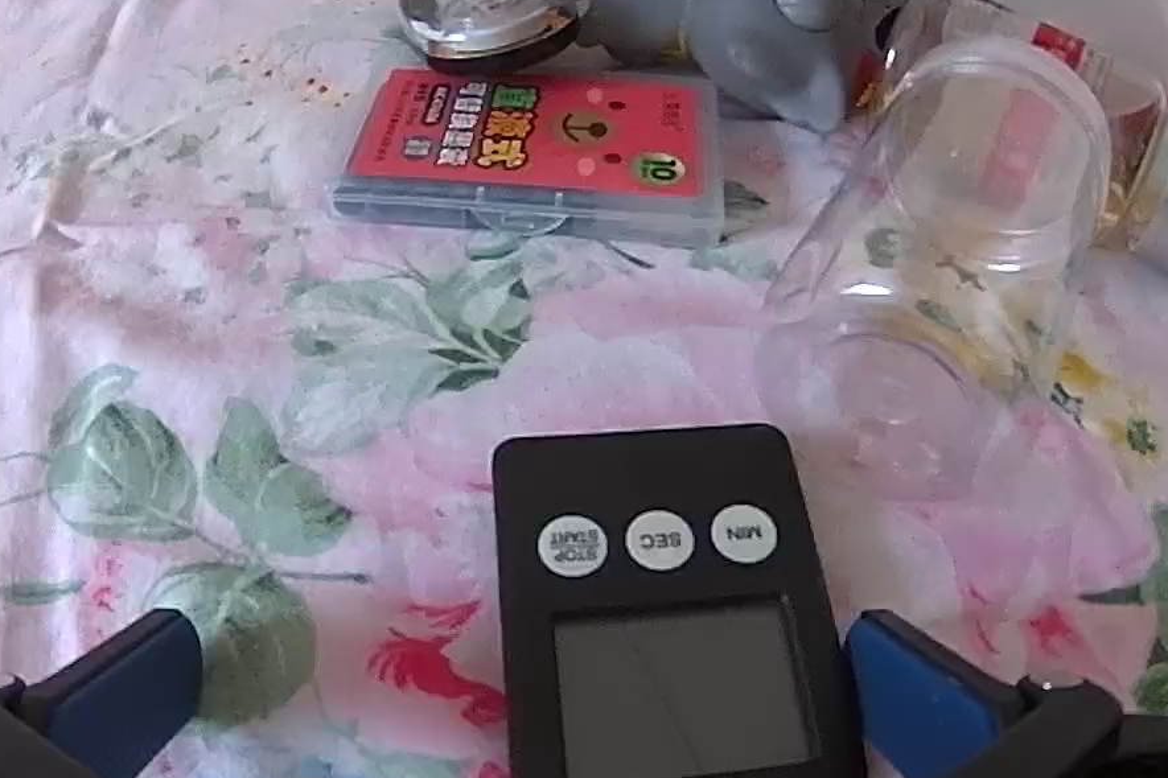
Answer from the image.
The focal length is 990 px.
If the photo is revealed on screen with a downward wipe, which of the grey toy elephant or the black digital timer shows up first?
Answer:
The grey toy elephant.
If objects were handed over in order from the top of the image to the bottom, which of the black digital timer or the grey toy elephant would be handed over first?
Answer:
The grey toy elephant.
